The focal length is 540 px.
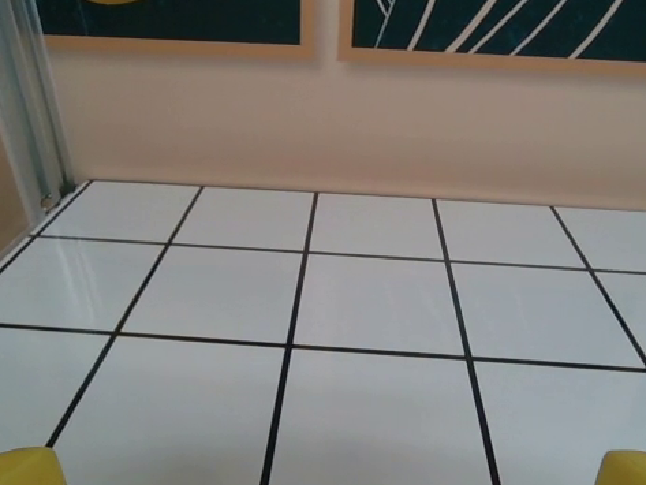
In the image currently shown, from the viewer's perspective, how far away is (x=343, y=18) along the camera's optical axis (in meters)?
0.44

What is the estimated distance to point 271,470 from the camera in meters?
0.23

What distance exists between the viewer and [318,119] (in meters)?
0.48

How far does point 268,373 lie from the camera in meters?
0.28

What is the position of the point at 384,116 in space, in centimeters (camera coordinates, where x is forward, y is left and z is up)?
(47.4, -5.3, 10.8)

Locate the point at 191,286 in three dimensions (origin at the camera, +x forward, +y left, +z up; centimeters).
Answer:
(34.7, 8.4, -2.8)

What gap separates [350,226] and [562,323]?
0.17m

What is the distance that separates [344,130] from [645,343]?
288 millimetres

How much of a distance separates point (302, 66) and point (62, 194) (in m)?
0.25

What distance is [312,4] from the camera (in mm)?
435

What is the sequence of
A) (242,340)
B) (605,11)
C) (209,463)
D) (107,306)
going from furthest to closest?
(605,11)
(107,306)
(242,340)
(209,463)

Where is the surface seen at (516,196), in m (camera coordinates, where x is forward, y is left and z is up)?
(0.497, -0.177, 0.042)

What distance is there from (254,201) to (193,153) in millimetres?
95

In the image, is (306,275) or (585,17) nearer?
(306,275)

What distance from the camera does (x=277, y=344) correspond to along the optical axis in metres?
0.30

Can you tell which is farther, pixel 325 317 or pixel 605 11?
pixel 605 11

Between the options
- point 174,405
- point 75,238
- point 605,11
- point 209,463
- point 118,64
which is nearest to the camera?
point 209,463

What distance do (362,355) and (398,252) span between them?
0.12 metres

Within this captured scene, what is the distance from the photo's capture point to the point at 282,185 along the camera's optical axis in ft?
1.67

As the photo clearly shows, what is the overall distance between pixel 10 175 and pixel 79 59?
0.12 metres

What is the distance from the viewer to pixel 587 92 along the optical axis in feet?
1.48

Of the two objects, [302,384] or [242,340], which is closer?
[302,384]

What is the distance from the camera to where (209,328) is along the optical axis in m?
0.31
